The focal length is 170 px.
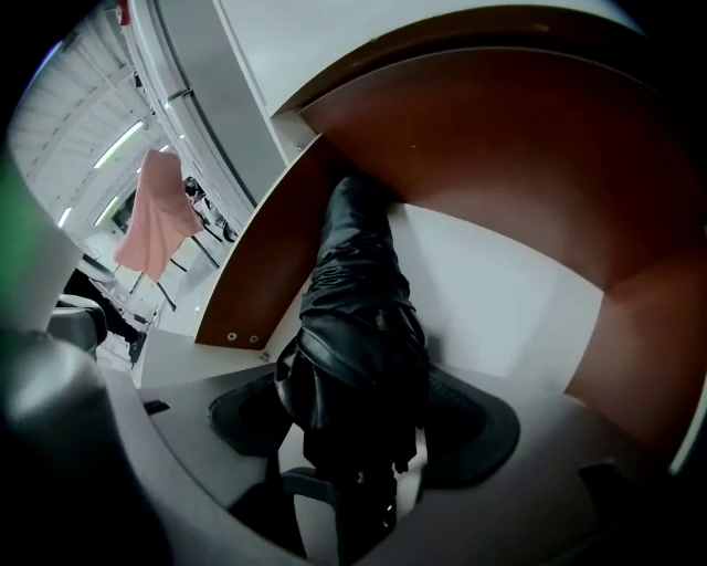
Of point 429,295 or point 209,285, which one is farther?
point 209,285

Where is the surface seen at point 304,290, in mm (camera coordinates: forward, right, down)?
(223, -69, 9)

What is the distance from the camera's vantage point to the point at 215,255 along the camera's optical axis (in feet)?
3.929

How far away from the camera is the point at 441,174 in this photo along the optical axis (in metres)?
0.110

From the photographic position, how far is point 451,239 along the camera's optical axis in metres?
0.144

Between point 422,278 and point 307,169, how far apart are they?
161 mm

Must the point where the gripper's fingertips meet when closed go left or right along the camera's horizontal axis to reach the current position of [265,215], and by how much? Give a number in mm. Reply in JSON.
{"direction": "left", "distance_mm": 83}

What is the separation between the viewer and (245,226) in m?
0.149

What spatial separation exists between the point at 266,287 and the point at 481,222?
0.786 feet

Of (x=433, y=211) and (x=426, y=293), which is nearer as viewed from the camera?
(x=426, y=293)

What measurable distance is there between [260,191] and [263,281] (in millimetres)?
380

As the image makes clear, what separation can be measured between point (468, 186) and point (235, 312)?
10.36 inches

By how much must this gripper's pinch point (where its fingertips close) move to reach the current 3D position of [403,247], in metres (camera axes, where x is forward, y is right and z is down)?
(0.061, 0.058, -0.091)

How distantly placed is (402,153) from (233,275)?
0.654 ft

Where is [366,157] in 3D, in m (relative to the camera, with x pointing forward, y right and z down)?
(0.147, 0.012, -0.128)

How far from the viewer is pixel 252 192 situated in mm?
394

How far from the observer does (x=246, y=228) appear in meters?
0.145

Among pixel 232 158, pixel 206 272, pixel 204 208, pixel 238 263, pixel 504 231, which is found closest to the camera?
pixel 504 231

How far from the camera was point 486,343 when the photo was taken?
0.101 meters

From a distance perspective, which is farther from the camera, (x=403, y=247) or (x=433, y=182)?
(x=403, y=247)

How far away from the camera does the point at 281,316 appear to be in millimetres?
224

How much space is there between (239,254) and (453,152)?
20.4cm

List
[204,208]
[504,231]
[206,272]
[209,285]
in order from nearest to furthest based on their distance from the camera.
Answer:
[504,231] < [209,285] < [206,272] < [204,208]

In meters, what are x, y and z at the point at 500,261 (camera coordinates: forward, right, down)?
(0.115, 0.124, -0.018)

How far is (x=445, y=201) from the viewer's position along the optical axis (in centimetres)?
13.8

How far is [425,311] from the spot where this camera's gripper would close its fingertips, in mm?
78
